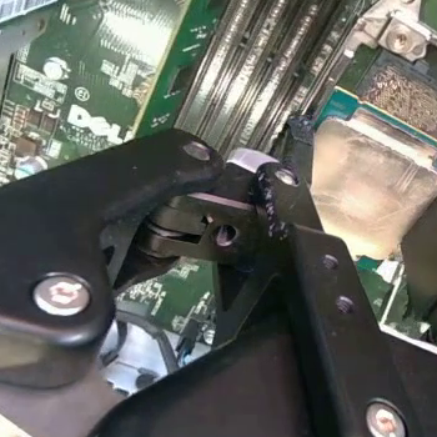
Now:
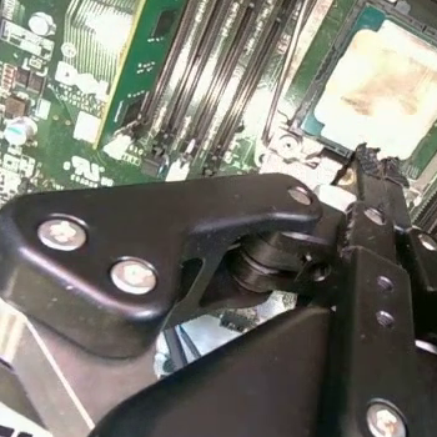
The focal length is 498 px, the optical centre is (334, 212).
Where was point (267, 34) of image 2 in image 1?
[284, 87]
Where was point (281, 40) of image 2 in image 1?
[297, 93]
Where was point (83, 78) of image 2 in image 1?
[95, 121]
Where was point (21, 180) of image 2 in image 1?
hidden
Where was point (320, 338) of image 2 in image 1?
on the gripper
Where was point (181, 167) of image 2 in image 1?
hidden
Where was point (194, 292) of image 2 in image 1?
on the gripper
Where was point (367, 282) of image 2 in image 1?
on the gripper
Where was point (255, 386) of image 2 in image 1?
on the gripper
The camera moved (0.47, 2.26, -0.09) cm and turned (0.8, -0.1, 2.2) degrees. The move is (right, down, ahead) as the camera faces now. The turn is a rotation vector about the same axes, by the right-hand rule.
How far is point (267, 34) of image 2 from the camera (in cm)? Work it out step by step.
Same point in image 1: (284, 87)
Lens distortion: small
Without the rotation = (284, 87) rotated by (-0.8, 0.1, -2.2) degrees = (280, 96)
Disparity in y = 96 - 34 = 62 px
Pixels from centre = 96 - 212 = -116 px
Depth = (focal length · move down - pixels from centre · move ahead) / disparity = (498 · 2.26 - (-116) · (-0.09)) / 62 = (1125.48 - 10.44) / 62 = 1115.04 / 62 = 18.0 cm
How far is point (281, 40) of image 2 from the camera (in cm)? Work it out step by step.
Same point in image 1: (297, 93)
Lens distortion: small
Without the rotation = (297, 93) rotated by (-0.8, 0.1, -2.2) degrees = (294, 102)
Disparity in y = 102 - 40 = 62 px
Pixels from centre = 102 - 212 = -110 px
Depth = (focal length · move down - pixels from centre · move ahead) / disparity = (498 · 2.26 - (-110) · (-0.09)) / 62 = (1125.48 - 9.9) / 62 = 1115.58 / 62 = 18.0 cm
